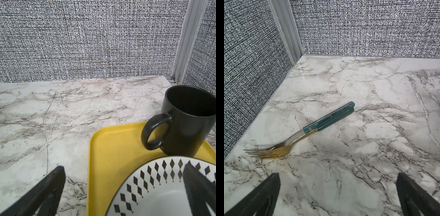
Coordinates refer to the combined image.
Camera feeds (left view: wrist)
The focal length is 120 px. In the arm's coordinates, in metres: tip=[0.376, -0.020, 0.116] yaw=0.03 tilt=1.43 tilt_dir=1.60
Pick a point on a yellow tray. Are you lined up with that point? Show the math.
Yellow tray: pixel (114, 149)
Where the gripper would land if it went straight down: (124, 209)
Gap right in the picture: about -0.019 m
Gap up in the picture: about 0.093 m
Picture right, in the arm's axes = (cos(yaw), sin(yaw)) = (cos(0.03), sin(0.03)) = (1.000, 0.030)
Picture up, in the arm's axes = (-sin(yaw), cos(yaw)) = (-0.030, 1.000)
Move = gap right * picture right + gap up * picture up = -0.019 * (1.000, 0.030) + 0.093 * (-0.030, 1.000) = (-0.022, 0.092) m
Target = tip + move = (0.376, -0.020) + (-0.022, 0.092) = (0.354, 0.072) m
Length of the move = sqrt((-0.022)^2 + 0.092^2) = 0.095 m
Lined up (within 0.02 m)? 0.095 >= 0.02, so no
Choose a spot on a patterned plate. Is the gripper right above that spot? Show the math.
Patterned plate: pixel (151, 187)
Where the gripper would land if it went straight down: (124, 209)
Gap right in the picture: about 0.038 m
Gap up in the picture: about 0.029 m
Picture right, in the arm's axes = (cos(yaw), sin(yaw)) = (cos(0.03), sin(0.03)) = (1.000, 0.030)
Picture up, in the arm's axes = (-sin(yaw), cos(yaw)) = (-0.030, 1.000)
Move = gap right * picture right + gap up * picture up = 0.038 * (1.000, 0.030) + 0.029 * (-0.030, 1.000) = (0.037, 0.030) m
Target = tip + move = (0.376, -0.020) + (0.037, 0.030) = (0.413, 0.010) m
Length of the move = sqrt(0.037^2 + 0.030^2) = 0.048 m
Lined up (within 0.02 m)? 0.048 >= 0.02, so no
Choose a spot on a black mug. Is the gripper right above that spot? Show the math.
Black mug: pixel (189, 121)
Where the gripper would land if it went straight down: (124, 209)
Gap right in the picture: about 0.089 m
Gap up in the picture: about 0.077 m
Picture right, in the arm's axes = (cos(yaw), sin(yaw)) = (cos(0.03), sin(0.03)) = (1.000, 0.030)
Picture up, in the arm's axes = (-sin(yaw), cos(yaw)) = (-0.030, 1.000)
Move = gap right * picture right + gap up * picture up = 0.089 * (1.000, 0.030) + 0.077 * (-0.030, 1.000) = (0.087, 0.080) m
Target = tip + move = (0.376, -0.020) + (0.087, 0.080) = (0.463, 0.060) m
Length of the move = sqrt(0.087^2 + 0.080^2) = 0.118 m
Lined up (within 0.02 m)? 0.118 >= 0.02, so no
